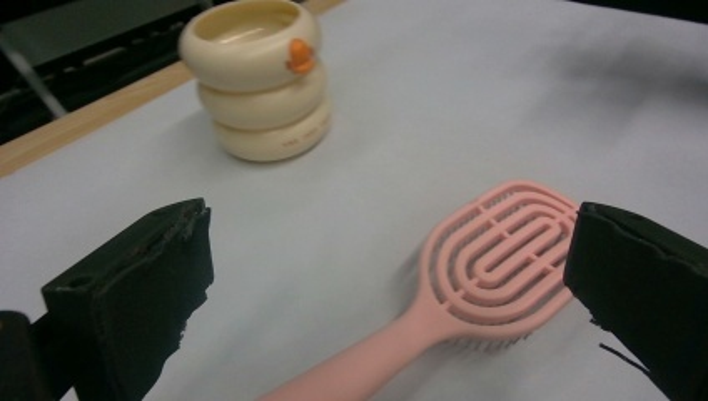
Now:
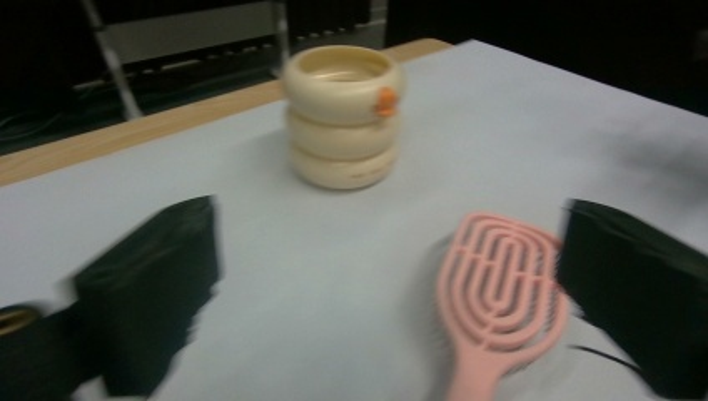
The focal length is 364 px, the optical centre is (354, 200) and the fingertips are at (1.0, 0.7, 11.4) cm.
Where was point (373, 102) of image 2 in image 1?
[285, 59]
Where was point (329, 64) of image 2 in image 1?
[234, 24]
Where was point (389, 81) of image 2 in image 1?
[299, 30]
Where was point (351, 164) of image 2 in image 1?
[281, 131]
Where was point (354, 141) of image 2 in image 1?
[278, 105]
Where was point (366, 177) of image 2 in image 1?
[301, 143]
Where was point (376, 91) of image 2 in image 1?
[286, 45]
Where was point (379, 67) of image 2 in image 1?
[289, 17]
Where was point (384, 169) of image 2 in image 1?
[319, 130]
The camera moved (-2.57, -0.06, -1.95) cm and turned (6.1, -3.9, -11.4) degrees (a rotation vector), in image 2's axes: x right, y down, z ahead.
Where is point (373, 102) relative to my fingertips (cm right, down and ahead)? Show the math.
In image 1: (285, 59)
Lens distortion: small
Corrected for the turn = (285, 59) rotated by (-6.1, 3.9, 11.4) degrees = (336, 95)
Parallax in x = 336 - 373 = -37 px
Pixels from centre = 336 - 354 = -18 px
Depth = (focal length * move right - pixels from centre * move ahead) / parallax = (364 * (-2.57) - (-18) * (-1.95)) / (-37) = (-935.48 - 35.1) / (-37) = -970.58 / (-37) = 26.2 cm
Right of the camera = (x - centre x) * depth / focal length = (373 - 354) * 26.2 / 364 = 1.4 cm
Down from the camera = (y - centre y) * depth / focal length = (102 - 200) * 26.2 / 364 = -7.1 cm
From the fingertips = (right, down, depth) - fingertips = (1.4, -7.1, 26.2) - (1.0, 0.7, 11.4) = (0.4, -7.8, 14.8) cm
Between the fingers? no
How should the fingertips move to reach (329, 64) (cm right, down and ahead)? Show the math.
In image 1: (234, 24)
Lens distortion: small
Corrected for the turn = (234, 24) rotated by (-6.1, 3.9, 11.4) degrees = (296, 56)
Parallax in x = 296 - 329 = -33 px
Pixels from centre = 296 - 354 = -58 px
Depth = (focal length * move right - pixels from centre * move ahead) / parallax = (364 * (-2.57) - (-58) * (-1.95)) / (-33) = (-935.48 - 113.1) / (-33) = -1048.58 / (-33) = 31.8 cm
Right of the camera = (x - centre x) * depth / focal length = (329 - 354) * 31.8 / 364 = -2.2 cm
Down from the camera = (y - centre y) * depth / focal length = (64 - 200) * 31.8 / 364 = -11.9 cm
From the fingertips = (right, down, depth) - fingertips = (-2.2, -11.9, 31.8) - (1.0, 0.7, 11.4) = (-3.2, -12.6, 20.4) cm
Between the fingers? no
